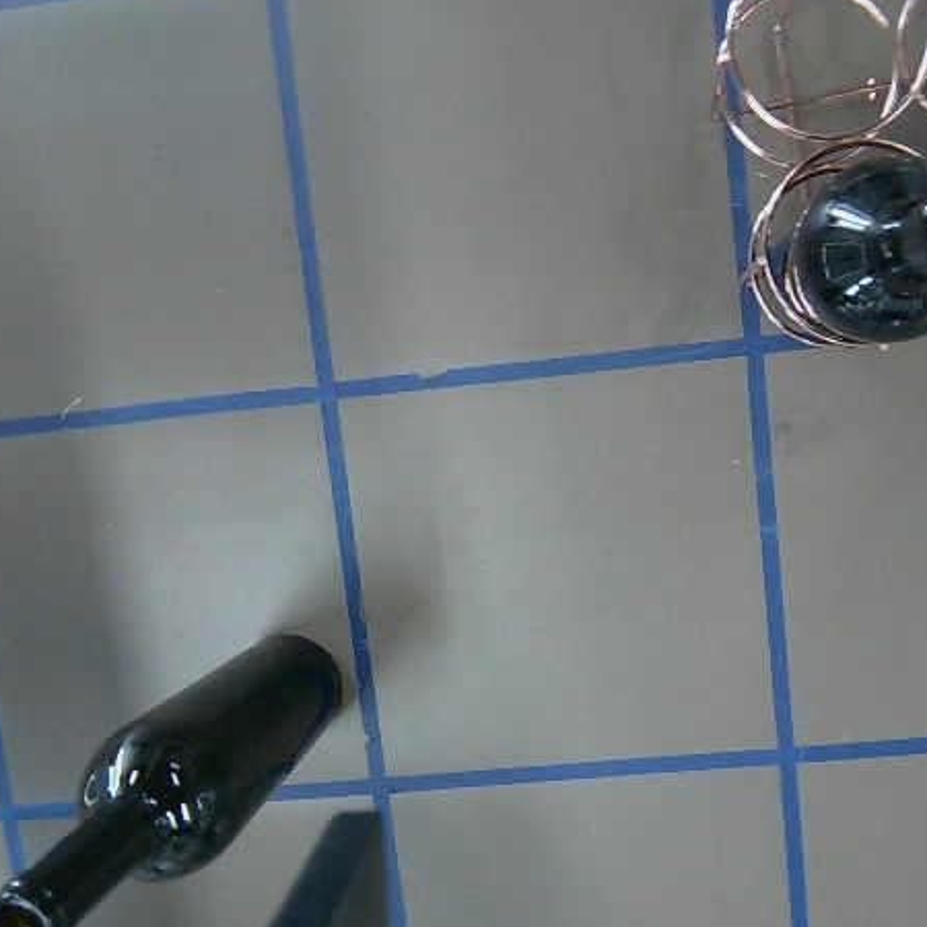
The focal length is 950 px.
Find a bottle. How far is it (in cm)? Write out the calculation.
Position in the image: (180, 777)
Opposite edges: (117, 732), (200, 865)
Apparent size = √((200 - 117)² + (865 - 732)²) = 157 px
Actual size ≈ 6.8 cm
Distance = focal length × actual size / apparent size = 950 × 6.8 / 157 = 41.1 cm
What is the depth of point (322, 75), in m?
0.525
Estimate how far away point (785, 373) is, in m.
0.531
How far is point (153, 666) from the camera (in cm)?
57.6
